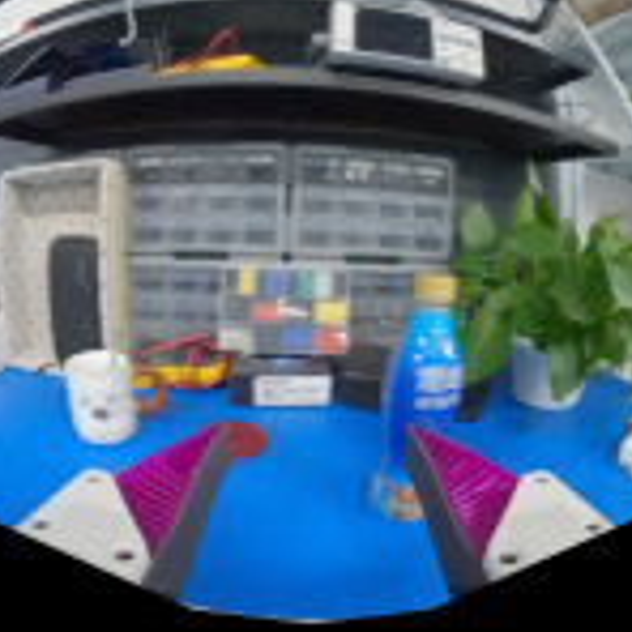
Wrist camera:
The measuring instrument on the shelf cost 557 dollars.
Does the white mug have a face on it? Yes, it does.
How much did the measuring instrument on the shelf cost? 557 dollars
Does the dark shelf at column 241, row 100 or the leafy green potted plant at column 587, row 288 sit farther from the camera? dark shelf
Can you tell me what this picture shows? A gripper with two magenta-ribbed fingers reaches over a blue work surface holding a mug, a bottle and a potted plant, with storage drawers and a dark shelf behind.
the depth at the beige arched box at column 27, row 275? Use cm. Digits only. 54.7
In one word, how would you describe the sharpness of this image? Blurry
